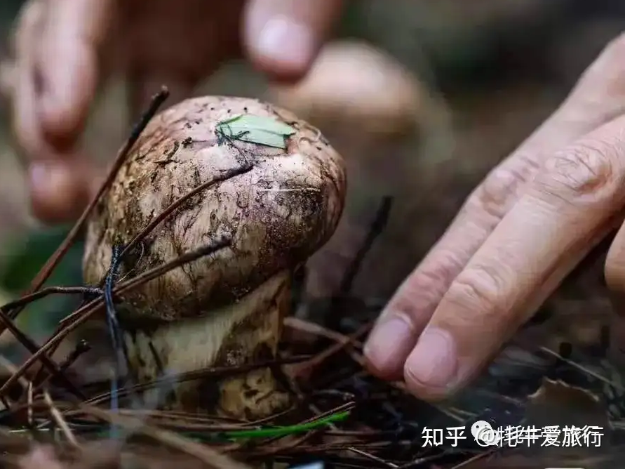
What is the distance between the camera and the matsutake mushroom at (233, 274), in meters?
Roughly 0.343 m

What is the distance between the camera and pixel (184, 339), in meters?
Roughly 0.359 m

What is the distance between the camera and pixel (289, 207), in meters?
Roughly 0.344 m

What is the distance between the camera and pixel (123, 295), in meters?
Roughly 0.347 m

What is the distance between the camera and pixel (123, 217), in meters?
Roughly 0.356 m

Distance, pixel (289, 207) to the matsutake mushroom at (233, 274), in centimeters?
Roughly 2.3 cm

